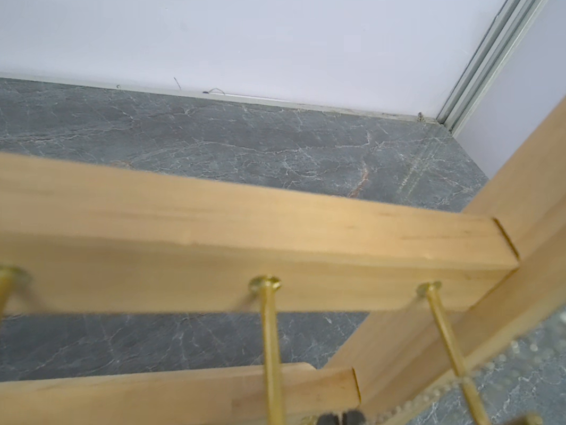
camera to the surface at (526,297) longer than camera to the surface at (340,370)? Format: JSON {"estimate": false}
Which is the more distant of the surface at (556,63) and the surface at (521,205)? Format: JSON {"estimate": "surface at (556,63)"}
So how far away from us is the surface at (9,280) in this picture (centimeters)? Format: JSON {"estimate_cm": 6.1}
Next, the distance between the surface at (547,22) and the surface at (481,309). In centimeters, please. Format: JSON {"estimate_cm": 58.2}
What distance is the surface at (481,309) from the camera at (centimeters)? Format: JSON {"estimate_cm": 8.9}
What's the z-distance of the surface at (547,22) from the camera (centimeters)? Format: JSON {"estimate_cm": 47.9}
I need the actual distance from the surface at (526,297) to the surface at (556,63), not the on-screen one. In centimeters, please. Format: JSON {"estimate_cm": 55.6}
What's the 3D distance the surface at (340,370) to the surface at (521,205) (centimeters)? Format: JSON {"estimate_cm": 9.9}
